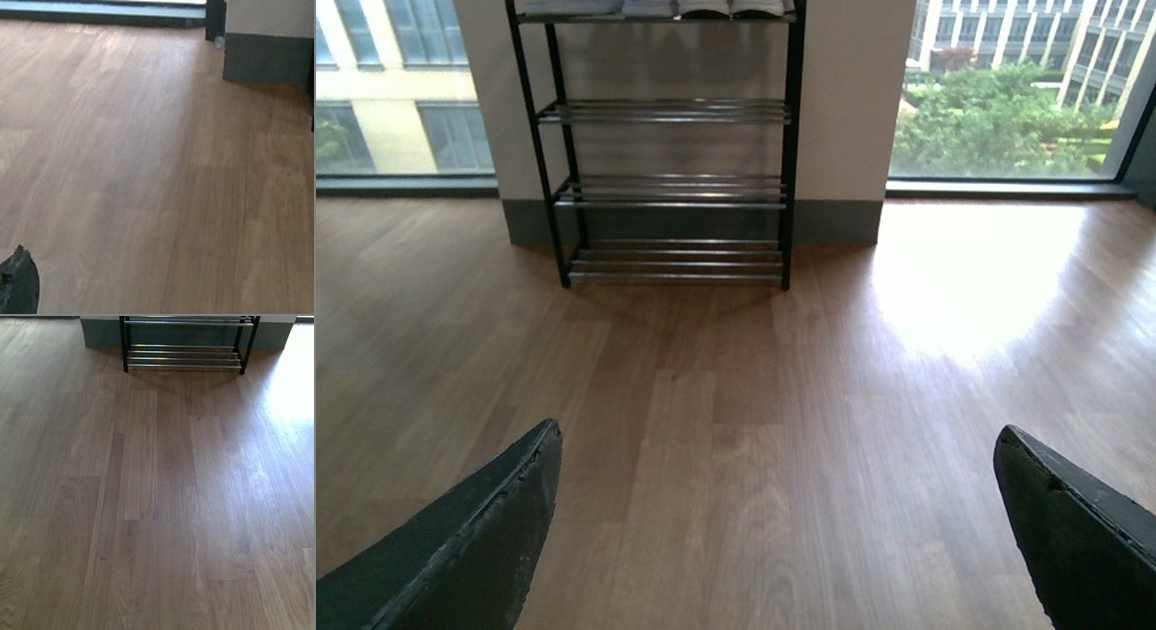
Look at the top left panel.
<question>Please tell me the depth of the surface at x=169, y=123 as seen from the camera. Use inches. A rough figure will do. Return JSON.</question>
<answer>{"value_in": 45}</answer>
<question>How far from the camera would you say the surface at x=269, y=303 is, in inches? A rough figure will do. Return JSON.</question>
<answer>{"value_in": 29}</answer>
<question>What is the Euclidean distance between the surface at x=171, y=89 and the surface at x=246, y=263, in inches? A rough figure will do. Return JSON.</question>
<answer>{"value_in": 22}</answer>
<question>Say the depth of the surface at x=171, y=89. Use inches. A rough figure will do. Return JSON.</question>
<answer>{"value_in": 50}</answer>
<question>Estimate how far from the lens the surface at x=246, y=263 is. Use inches. A rough figure will do. Return JSON.</question>
<answer>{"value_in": 31}</answer>
